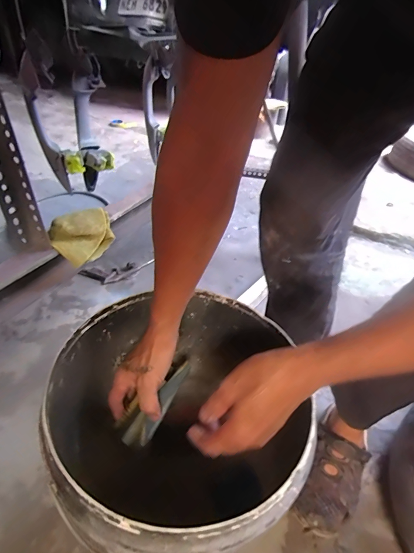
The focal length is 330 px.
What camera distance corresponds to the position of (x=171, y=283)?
0.399 meters

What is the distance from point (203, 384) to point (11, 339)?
0.594 m

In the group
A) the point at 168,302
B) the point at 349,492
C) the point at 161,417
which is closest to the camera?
the point at 168,302

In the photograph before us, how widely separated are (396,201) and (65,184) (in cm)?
165.3

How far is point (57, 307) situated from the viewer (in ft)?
3.193

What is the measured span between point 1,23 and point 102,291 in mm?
713

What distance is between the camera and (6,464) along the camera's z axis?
64.6 centimetres

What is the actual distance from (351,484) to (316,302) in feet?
1.111

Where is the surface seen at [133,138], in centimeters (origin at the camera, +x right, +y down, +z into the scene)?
(-44.2, -83.2, 199.5)

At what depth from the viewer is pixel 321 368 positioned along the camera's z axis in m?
0.289

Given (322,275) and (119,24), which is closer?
(322,275)

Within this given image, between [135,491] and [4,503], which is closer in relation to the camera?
[135,491]

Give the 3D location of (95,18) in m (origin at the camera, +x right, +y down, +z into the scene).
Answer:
(-0.703, -1.631, 2.087)

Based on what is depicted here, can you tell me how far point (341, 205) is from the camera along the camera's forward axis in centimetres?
54.1

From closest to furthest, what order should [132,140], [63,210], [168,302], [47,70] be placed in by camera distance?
[168,302], [47,70], [63,210], [132,140]

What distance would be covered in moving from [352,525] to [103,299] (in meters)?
0.813

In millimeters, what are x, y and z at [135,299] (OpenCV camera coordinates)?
(-105, 33, 480)

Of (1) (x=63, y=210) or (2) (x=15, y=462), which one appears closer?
(2) (x=15, y=462)

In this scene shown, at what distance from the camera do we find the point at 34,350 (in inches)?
33.73

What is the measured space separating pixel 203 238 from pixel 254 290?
2.212 feet

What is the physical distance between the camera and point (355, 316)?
3.545 ft

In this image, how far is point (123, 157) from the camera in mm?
1836

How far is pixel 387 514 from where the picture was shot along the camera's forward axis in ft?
2.003
